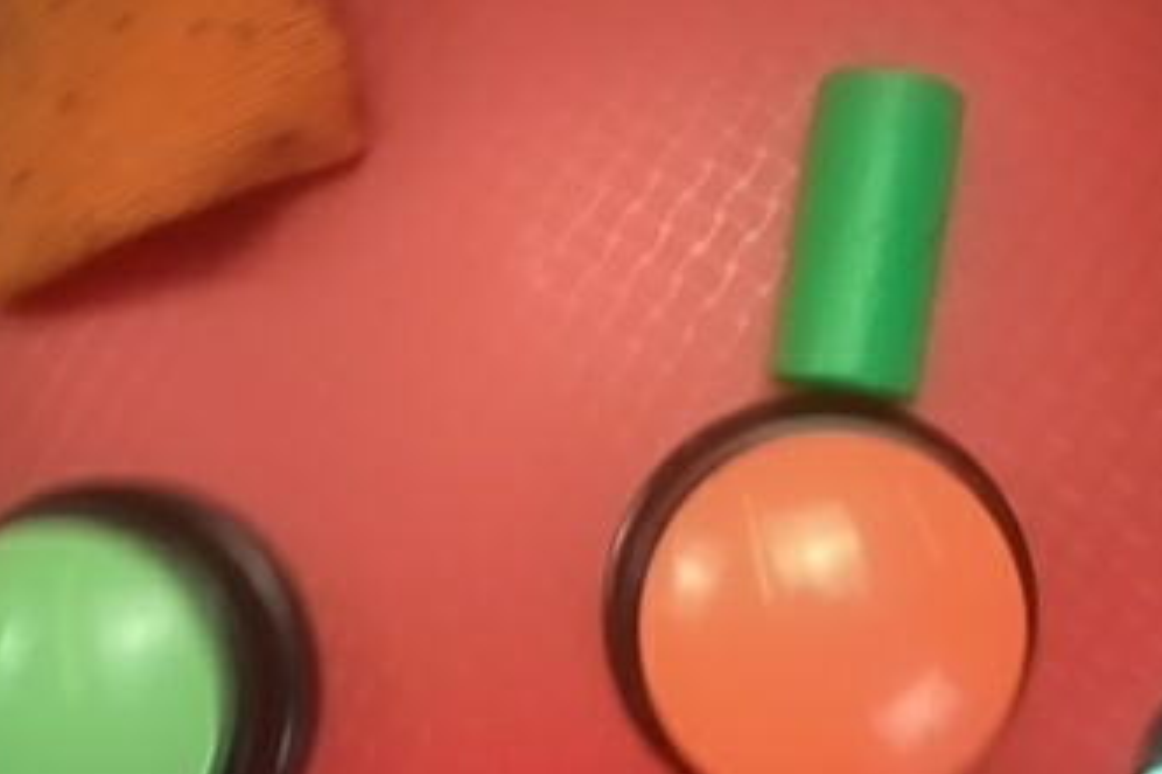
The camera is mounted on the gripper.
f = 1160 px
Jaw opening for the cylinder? 29 mm
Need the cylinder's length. 63 mm
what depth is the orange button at 214 mm
